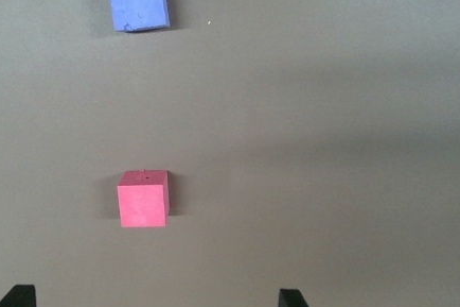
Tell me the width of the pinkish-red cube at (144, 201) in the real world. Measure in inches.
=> 2.6 in
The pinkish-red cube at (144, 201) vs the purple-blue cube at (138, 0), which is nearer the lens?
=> The purple-blue cube
